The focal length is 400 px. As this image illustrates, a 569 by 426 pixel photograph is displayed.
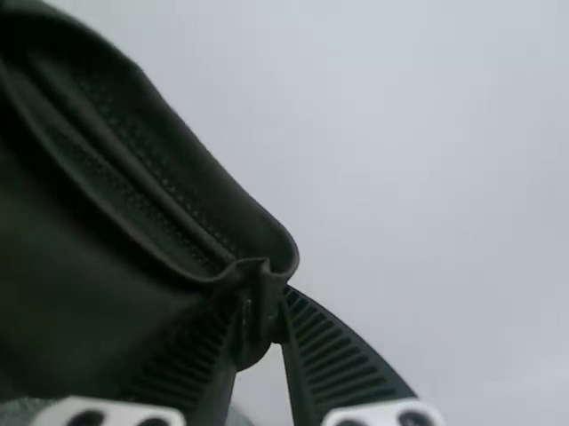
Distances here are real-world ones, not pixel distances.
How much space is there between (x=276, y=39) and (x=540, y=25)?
0.222 meters

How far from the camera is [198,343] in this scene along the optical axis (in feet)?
0.316

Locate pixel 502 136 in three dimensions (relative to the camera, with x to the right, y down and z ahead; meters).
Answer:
(0.188, -0.070, 0.361)

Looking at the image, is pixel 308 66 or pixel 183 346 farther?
pixel 308 66

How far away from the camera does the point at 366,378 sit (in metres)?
0.088

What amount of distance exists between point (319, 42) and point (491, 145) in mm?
179

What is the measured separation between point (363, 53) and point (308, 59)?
0.155ft

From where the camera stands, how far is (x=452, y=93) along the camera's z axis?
35.1cm

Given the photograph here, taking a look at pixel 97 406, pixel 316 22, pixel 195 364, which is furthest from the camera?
pixel 316 22

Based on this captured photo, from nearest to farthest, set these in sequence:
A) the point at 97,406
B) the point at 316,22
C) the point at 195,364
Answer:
the point at 97,406, the point at 195,364, the point at 316,22

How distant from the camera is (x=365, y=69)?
0.347m

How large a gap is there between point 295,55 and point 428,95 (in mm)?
121

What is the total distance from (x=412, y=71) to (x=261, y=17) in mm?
137

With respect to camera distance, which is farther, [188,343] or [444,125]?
[444,125]

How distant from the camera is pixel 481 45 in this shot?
1.118 feet

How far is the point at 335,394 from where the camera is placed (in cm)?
8.4

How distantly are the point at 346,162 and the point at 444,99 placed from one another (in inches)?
3.97

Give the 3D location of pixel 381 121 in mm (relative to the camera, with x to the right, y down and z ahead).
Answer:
(79, -83, 358)

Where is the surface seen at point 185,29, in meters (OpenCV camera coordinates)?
(-0.090, -0.155, 0.338)

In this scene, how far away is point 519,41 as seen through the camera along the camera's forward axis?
33.9cm

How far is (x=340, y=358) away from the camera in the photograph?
0.308 feet

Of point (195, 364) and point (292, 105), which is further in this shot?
point (292, 105)

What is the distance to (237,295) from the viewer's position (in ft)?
0.394
